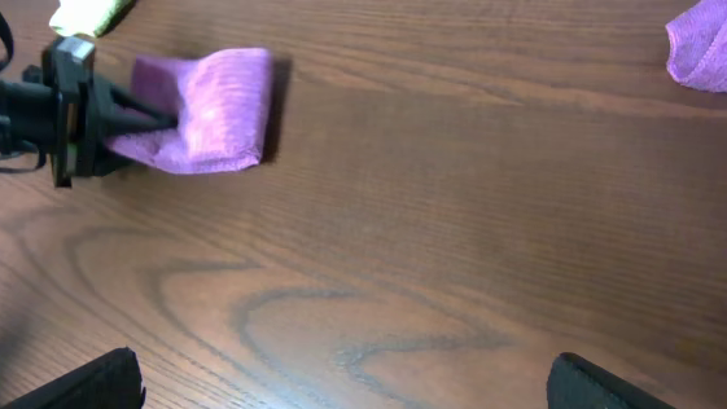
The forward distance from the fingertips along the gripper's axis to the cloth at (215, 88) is 0.317 meters.
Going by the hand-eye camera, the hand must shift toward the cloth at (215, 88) up.
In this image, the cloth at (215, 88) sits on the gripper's left.
